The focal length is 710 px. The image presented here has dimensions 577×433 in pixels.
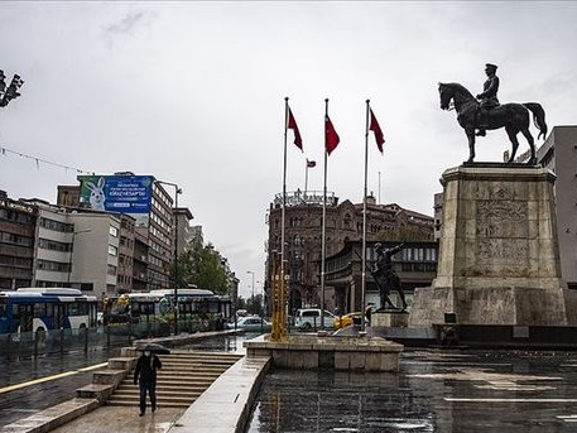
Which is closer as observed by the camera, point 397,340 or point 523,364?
point 523,364

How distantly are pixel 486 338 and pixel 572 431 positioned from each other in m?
16.0

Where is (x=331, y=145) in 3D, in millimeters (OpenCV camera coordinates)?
(2040, -3370, 33998)

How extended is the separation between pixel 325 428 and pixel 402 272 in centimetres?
6369

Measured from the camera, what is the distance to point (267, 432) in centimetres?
1023

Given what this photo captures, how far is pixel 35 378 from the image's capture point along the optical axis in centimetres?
2163

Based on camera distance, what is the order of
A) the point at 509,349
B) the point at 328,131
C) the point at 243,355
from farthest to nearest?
the point at 328,131, the point at 509,349, the point at 243,355

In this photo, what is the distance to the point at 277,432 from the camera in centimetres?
1022

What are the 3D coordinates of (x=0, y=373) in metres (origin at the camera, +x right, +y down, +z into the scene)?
(-9.40, 5.11, 22.92)

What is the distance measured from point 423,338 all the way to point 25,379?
14.3 m

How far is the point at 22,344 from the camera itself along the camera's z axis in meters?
27.6

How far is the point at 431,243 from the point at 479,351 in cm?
4937

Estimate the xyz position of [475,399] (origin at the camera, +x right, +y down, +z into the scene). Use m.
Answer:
(3.56, 3.50, 13.72)

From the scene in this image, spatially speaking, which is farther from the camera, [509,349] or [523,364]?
[509,349]

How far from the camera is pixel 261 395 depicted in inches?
537

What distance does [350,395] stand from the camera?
45.8 feet

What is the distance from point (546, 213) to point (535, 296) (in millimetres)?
3492

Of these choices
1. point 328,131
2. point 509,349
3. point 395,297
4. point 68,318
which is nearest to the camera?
point 509,349

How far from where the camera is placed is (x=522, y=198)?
29.2 metres

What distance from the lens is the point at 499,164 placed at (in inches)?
1188

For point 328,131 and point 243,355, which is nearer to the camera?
point 243,355

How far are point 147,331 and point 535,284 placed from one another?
19418 mm

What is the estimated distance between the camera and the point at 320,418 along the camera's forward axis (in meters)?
11.4
